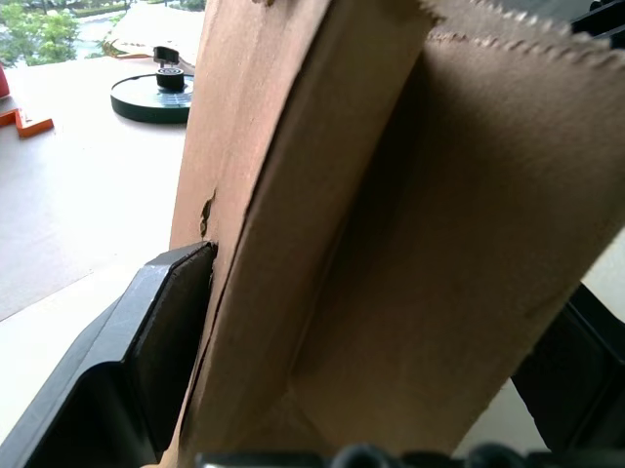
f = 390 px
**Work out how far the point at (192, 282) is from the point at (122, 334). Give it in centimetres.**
1.9 cm

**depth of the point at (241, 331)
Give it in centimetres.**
6.7 cm

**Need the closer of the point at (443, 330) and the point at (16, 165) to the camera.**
The point at (443, 330)

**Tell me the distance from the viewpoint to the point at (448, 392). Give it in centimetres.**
6.7 cm

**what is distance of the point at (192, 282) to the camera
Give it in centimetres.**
7.8 cm

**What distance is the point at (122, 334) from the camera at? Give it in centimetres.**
6.1 cm

